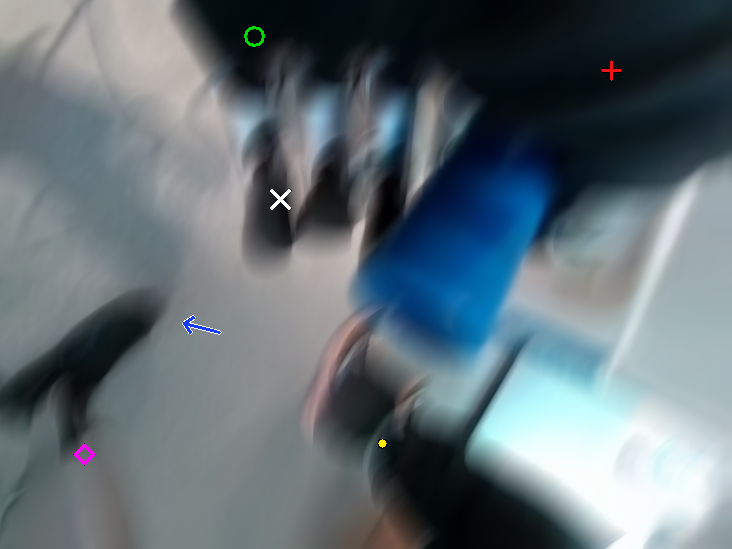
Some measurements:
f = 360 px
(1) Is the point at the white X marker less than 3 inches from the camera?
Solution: no
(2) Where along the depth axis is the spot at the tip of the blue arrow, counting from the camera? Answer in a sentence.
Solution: I'd estimate 22.8 inches.
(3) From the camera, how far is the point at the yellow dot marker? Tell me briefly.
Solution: About 27.3 inches from the camera.
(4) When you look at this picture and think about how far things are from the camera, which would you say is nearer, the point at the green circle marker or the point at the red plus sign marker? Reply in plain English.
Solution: The point at the red plus sign marker, it seems.
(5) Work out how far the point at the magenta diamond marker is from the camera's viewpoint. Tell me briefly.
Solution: Roughly 12.3 inches.
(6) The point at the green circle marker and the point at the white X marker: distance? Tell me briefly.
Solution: Estimated: 2.0 inches.
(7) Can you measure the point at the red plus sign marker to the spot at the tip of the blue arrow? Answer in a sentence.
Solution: The distance is about 24.8 inches.
